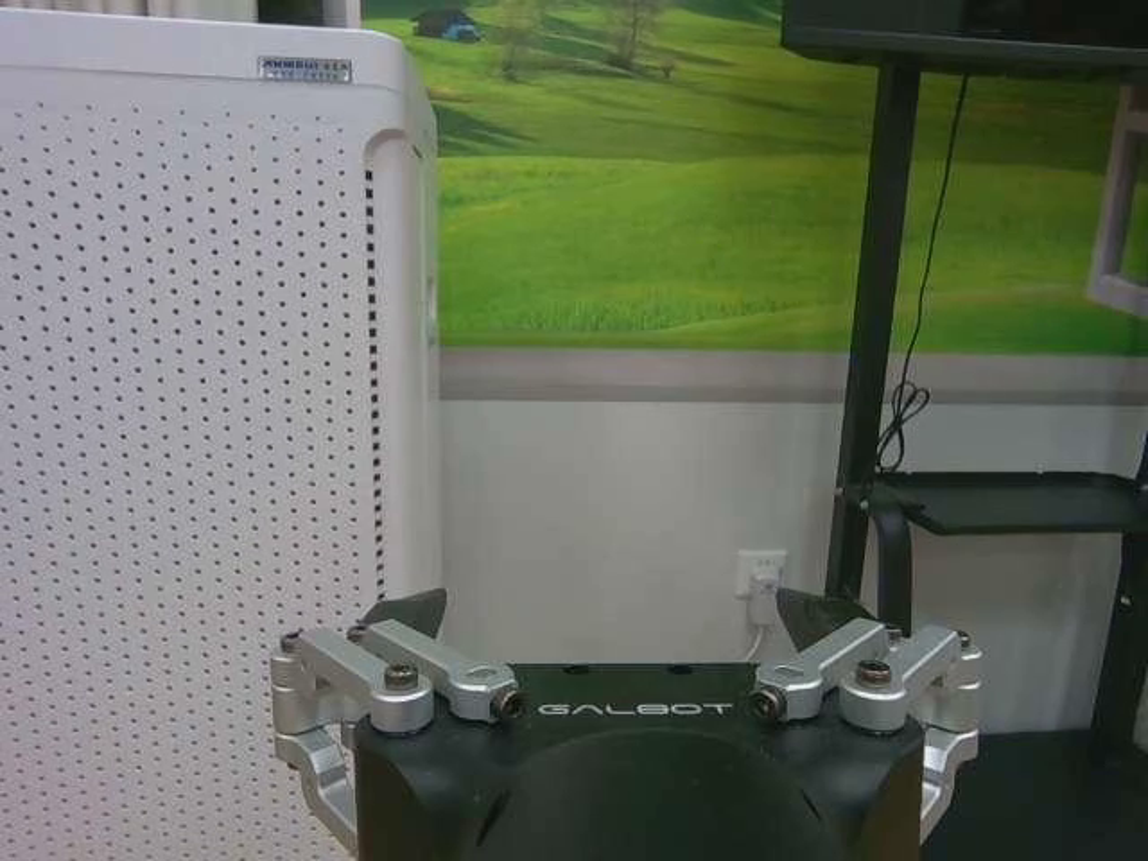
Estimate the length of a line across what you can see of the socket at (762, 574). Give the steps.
True size ≈ 7.9 cm
Edge pixels: (736, 574), (782, 574)
Size in pixels = 782 − 736 = 46 px
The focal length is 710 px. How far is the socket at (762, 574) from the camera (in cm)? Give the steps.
Distance from the camera = focal length × true size ÷ size in pixels = 710 × 7.9 ÷ 46 = 121.9 cm
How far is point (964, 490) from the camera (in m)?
1.053
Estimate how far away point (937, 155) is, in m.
1.083
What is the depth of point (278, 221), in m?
0.551
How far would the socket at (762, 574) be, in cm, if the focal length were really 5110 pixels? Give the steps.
Distance from the camera = focal length × true size ÷ size in pixels = 5110 × 7.9 ÷ 46 = 877.6 cm
